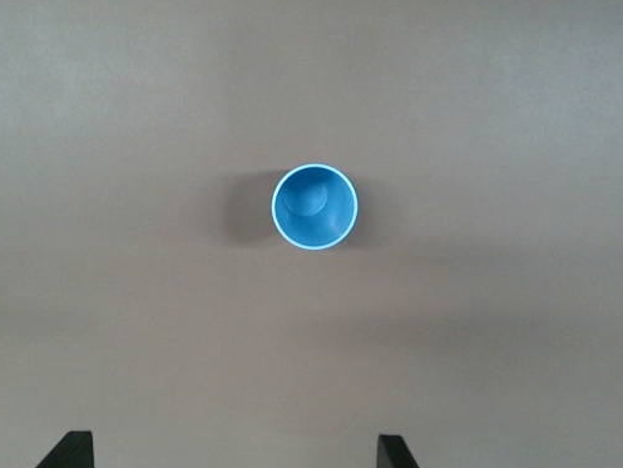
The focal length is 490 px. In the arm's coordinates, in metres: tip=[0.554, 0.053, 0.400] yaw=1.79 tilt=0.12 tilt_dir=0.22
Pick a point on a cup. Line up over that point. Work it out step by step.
Cup: pixel (315, 207)
Going straight down, the gripper lands at: (257, 239)
Gap right in the picture ≈ 0.065 m
Gap up in the picture ≈ 0.037 m
Picture right, in the arm's axes = (cos(yaw), sin(yaw)) = (cos(1.79), sin(1.79)) = (-0.217, 0.976)
Picture up, in the arm's axes = (-sin(yaw), cos(yaw)) = (-0.976, -0.217)
Move = gap right · picture right + gap up · picture up = 0.065 · (-0.217, 0.976) + 0.037 · (-0.976, -0.217) = (-0.050, 0.055) m
New position = tip + move = (0.554, 0.053) + (-0.050, 0.055) = (0.504, 0.108) m
Length of the move = √((-0.050)² + 0.055²) = 0.074 m
Lined up already (within 0.02 m)? 0.074 ≥ 0.02, so no
